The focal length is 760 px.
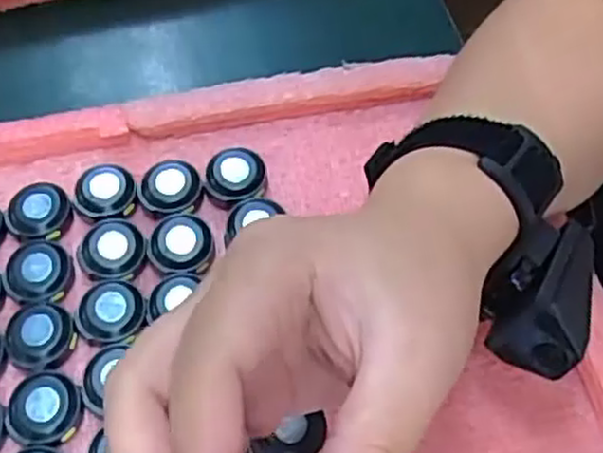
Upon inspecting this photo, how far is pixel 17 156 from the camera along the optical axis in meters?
0.37

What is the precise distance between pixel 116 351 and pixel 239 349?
152 millimetres

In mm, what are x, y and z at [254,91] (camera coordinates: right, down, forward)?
(-24, -69, 381)

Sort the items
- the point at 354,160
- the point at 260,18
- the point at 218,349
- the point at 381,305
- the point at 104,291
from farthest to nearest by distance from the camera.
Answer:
the point at 260,18 → the point at 354,160 → the point at 104,291 → the point at 381,305 → the point at 218,349

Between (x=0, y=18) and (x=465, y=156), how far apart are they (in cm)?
30.4

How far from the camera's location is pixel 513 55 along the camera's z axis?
34.5 cm

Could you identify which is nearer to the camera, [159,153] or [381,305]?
[381,305]

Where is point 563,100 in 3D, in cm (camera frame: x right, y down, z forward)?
(11.1, -5.5, 33.3)

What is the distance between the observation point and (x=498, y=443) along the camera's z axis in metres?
0.32

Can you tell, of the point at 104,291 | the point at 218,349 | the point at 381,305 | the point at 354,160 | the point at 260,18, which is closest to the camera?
the point at 218,349

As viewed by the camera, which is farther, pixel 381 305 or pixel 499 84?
pixel 499 84

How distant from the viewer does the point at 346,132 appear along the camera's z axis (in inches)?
15.39

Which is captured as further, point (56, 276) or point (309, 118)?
point (309, 118)

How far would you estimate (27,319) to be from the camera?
12.48 inches

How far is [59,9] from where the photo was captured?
1.444 feet

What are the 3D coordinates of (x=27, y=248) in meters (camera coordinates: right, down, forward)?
(-0.125, 0.010, 0.336)

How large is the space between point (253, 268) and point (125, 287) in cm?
14.8

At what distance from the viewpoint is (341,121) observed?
39.3cm

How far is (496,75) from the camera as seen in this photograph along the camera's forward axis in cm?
34.1

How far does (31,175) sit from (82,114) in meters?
0.04

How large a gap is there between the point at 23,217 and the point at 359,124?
175 millimetres

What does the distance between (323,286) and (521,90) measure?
6.99 inches

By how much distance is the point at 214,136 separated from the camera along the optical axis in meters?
0.39
